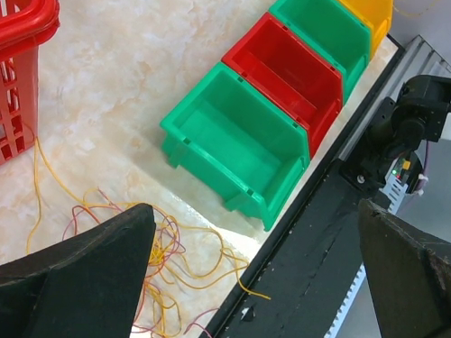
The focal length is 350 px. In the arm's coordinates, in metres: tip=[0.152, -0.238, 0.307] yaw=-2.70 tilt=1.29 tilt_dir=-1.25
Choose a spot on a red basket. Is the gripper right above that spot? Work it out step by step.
Red basket: pixel (7, 3)
Going straight down, the gripper lands at: (161, 275)
Offset right in the picture: about -0.142 m
Offset up in the picture: about 0.148 m
Picture right, in the arm's axes = (cos(yaw), sin(yaw)) = (cos(-2.70), sin(-2.70)) = (-0.904, -0.427)
Picture up, in the arm's axes = (-sin(yaw), cos(yaw)) = (0.427, -0.904)
Move = offset right * picture right + offset up * picture up = -0.142 * (-0.904, -0.427) + 0.148 * (0.427, -0.904) = (0.192, -0.073) m
Target = tip + move = (0.152, -0.238) + (0.192, -0.073) = (0.344, -0.311) m
Distance to move = sqrt(0.192^2 + (-0.073)^2) = 0.205 m
Lined up (within 0.02 m)? 0.205 >= 0.02, so no
